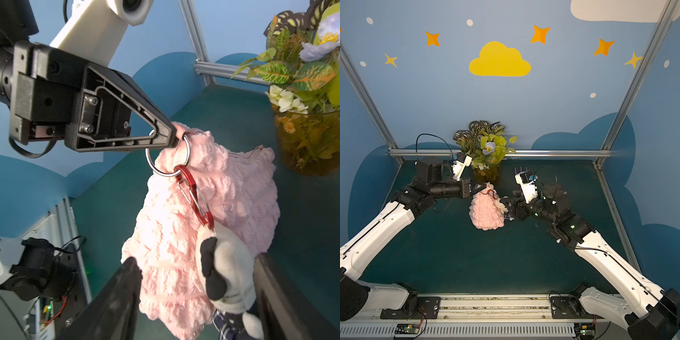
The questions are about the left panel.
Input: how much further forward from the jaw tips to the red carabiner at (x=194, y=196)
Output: 61 millimetres
